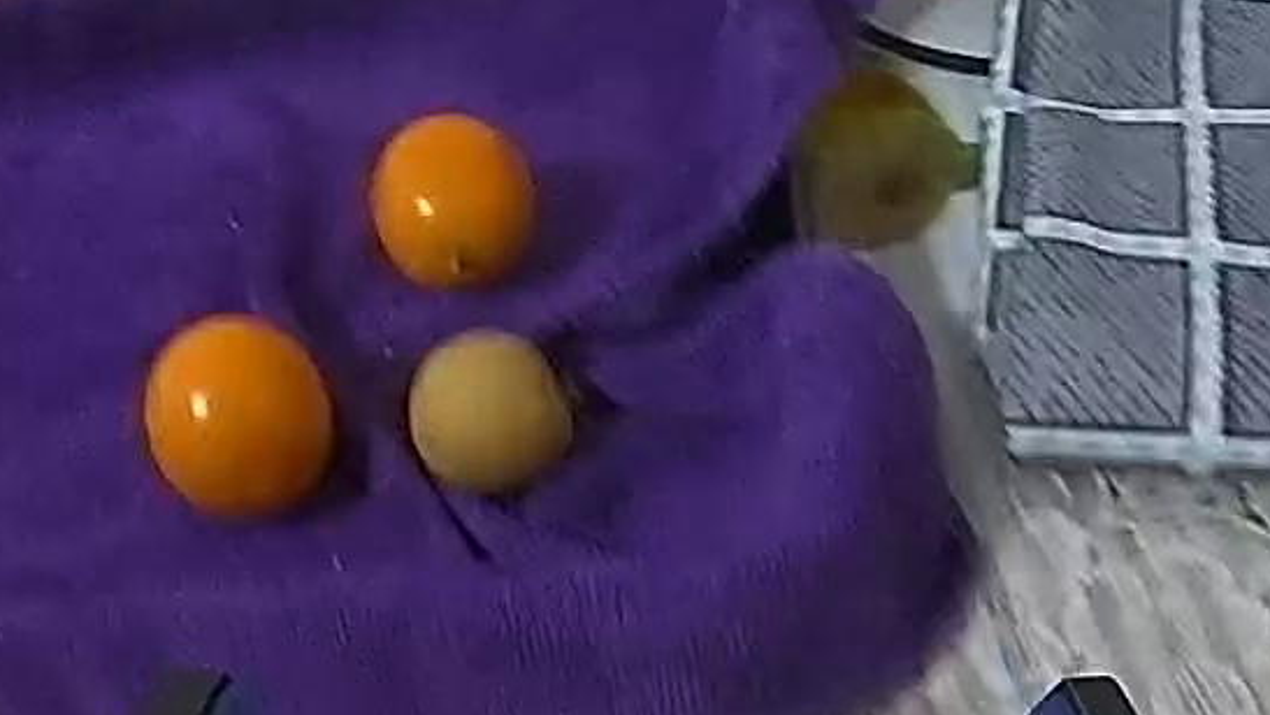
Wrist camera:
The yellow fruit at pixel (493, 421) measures 2.6 centimetres across.
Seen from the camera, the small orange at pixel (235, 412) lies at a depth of 23.0 centimetres.
